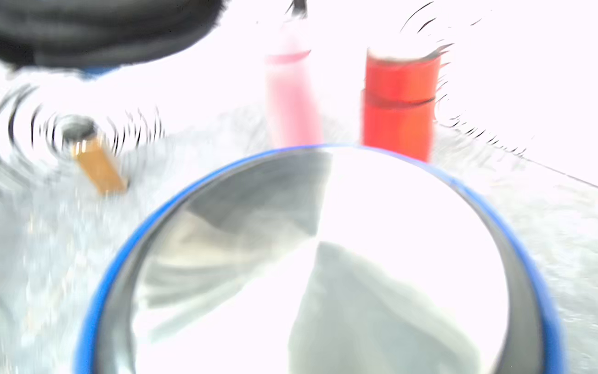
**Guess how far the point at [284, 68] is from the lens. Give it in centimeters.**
33.8

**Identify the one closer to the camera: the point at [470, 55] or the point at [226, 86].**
point at [470, 55]

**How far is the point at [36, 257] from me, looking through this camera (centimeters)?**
45.7

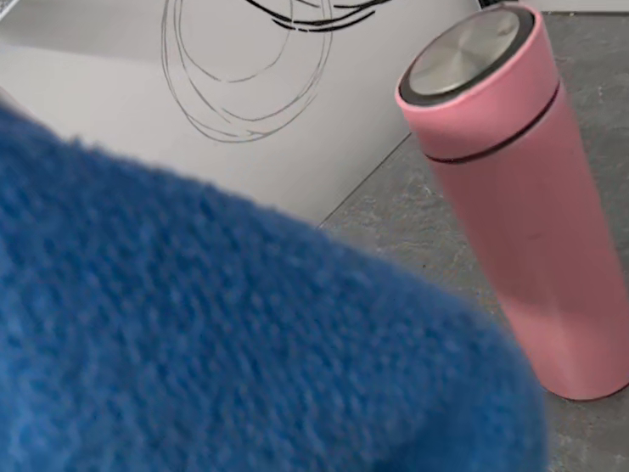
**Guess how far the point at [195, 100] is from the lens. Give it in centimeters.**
64.3

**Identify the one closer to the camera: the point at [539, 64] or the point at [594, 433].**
point at [539, 64]

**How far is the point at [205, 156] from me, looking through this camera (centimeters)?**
66.4

